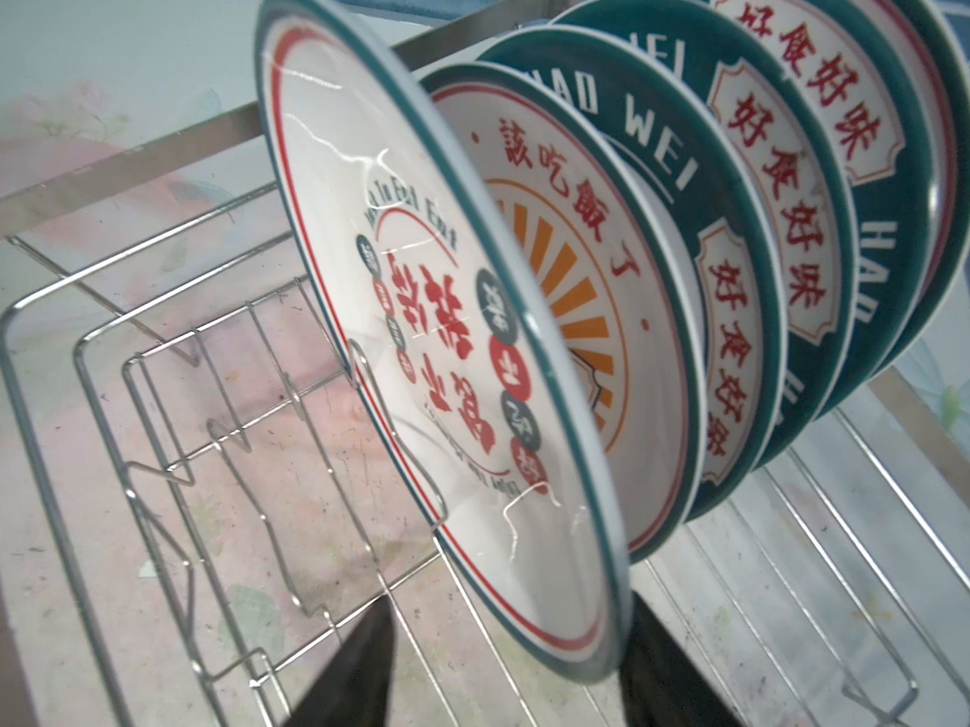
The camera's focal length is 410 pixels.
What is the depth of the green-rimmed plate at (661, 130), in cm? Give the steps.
Physical span ≈ 11.9 cm
Opposite edges: (575, 27), (764, 445)
Apparent span = √((764 − 575)² + (445 − 27)²) = 459 px
Distance = focal length × physical span ÷ apparent span = 410 × 11.9 ÷ 459 = 10.6 cm
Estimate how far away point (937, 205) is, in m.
0.116
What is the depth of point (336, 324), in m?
0.197
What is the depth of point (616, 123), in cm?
11.4
